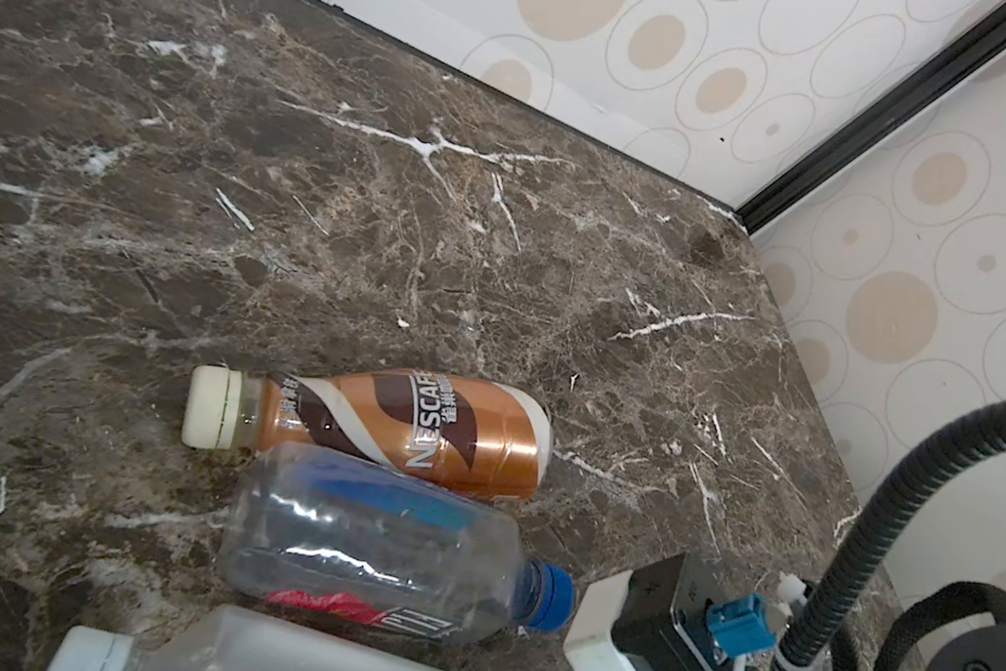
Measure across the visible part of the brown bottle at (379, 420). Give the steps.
True span ≈ 16.1 cm
Edges: (190, 387), (550, 451)
Apparent span = √((550 - 190)² + (451 - 387)²) = 366 px
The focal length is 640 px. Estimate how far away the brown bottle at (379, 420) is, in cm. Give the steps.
Depth = focal length · true span / apparent span = 640 · 16.1 / 366 = 28.2 cm
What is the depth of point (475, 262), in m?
0.447
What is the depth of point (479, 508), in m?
0.294
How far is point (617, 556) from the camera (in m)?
0.416
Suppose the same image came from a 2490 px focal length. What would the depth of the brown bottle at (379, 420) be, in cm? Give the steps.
Depth = focal length · true span / apparent span = 2490 · 16.1 / 366 = 109.5 cm
